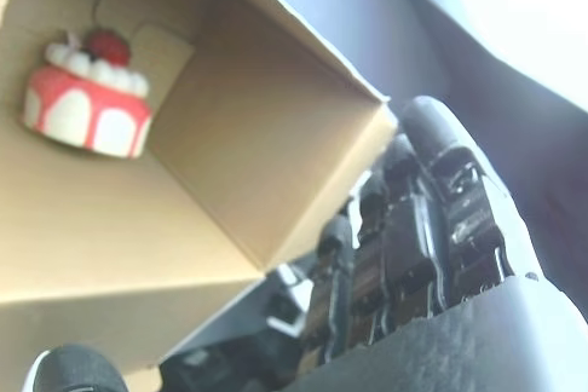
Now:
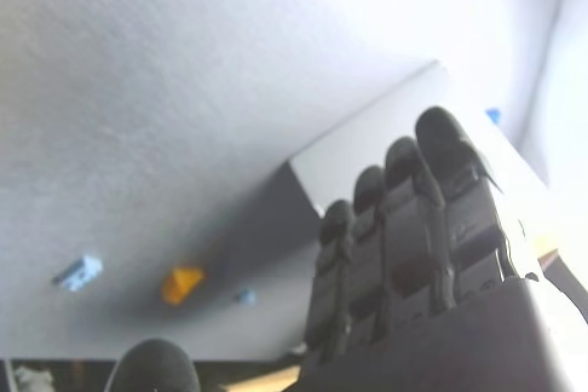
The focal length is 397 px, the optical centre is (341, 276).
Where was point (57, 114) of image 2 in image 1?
out of view
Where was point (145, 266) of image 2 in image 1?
out of view
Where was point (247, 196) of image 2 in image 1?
out of view
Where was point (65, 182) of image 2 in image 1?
out of view
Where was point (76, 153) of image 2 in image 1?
out of view
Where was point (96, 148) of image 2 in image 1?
out of view
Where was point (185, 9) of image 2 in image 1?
out of view
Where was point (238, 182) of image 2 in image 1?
out of view
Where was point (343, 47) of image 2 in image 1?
out of view
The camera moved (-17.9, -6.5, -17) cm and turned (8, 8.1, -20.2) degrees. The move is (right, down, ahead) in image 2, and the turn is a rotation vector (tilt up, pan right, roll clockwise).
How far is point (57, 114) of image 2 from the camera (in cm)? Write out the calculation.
Match in image 1: out of view, so can't triangulate
Estimated depth: about 20.6 cm
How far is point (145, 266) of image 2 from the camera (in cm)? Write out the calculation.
Match in image 1: out of view, so can't triangulate
Estimated depth: about 36.6 cm
